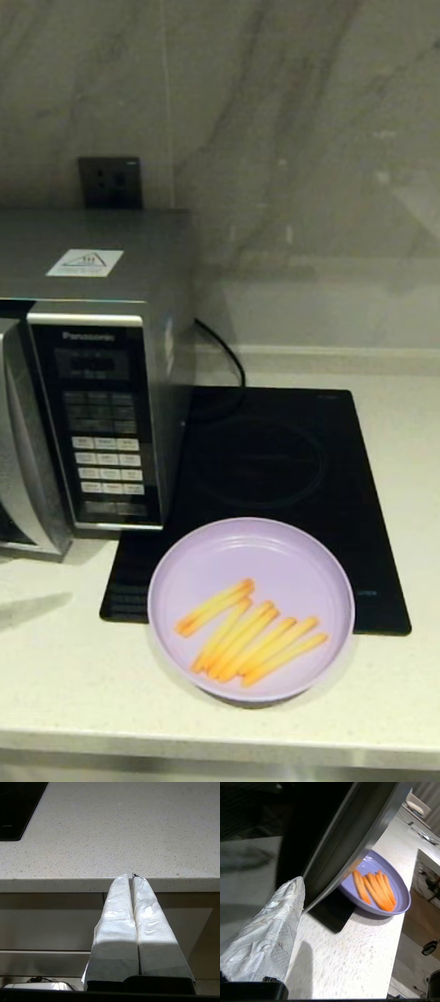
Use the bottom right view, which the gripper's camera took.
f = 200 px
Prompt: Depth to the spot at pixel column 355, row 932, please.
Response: 30.5cm

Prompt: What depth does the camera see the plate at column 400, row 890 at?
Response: 42.1cm

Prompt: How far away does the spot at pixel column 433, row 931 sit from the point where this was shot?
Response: 183.5cm

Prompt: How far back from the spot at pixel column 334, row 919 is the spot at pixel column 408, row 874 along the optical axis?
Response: 26.2cm

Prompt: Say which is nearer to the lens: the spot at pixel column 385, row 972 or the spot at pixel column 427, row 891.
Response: the spot at pixel column 385, row 972

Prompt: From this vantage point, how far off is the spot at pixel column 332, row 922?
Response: 29.2cm

